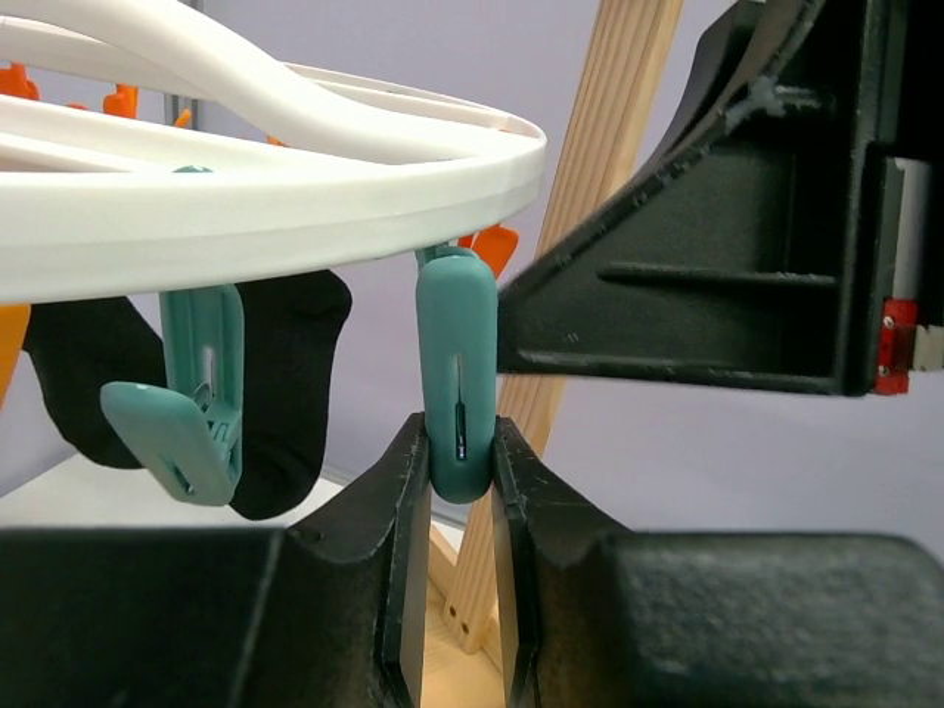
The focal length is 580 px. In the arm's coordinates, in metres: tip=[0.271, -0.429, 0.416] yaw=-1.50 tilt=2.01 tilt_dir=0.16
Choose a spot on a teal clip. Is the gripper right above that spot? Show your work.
Teal clip: at (457, 291)
Where the gripper would land: (466, 433)
Gap right in the image ~ -0.011 m
Gap up in the image ~ -0.023 m (measured in the arm's xy plane; from this camera angle, the point appears above the landing spot)
Image right, in the arm's axes = (cos(yaw), sin(yaw)) = (cos(-1.50), sin(-1.50)) = (0.071, -0.997)
Image up, in the arm's axes = (-sin(yaw), cos(yaw)) = (0.997, 0.071)
Move = gap right * image right + gap up * image up = -0.011 * (0.071, -0.997) + (-0.023) * (0.997, 0.071) = (-0.024, 0.009) m
Goal = tip + move = (0.271, -0.429) + (-0.024, 0.009) = (0.247, -0.420) m
Length of the move = sqrt((-0.024)**2 + 0.009**2) = 0.026 m
Lined up (within 0.02 m)? 0.026 >= 0.02, so no
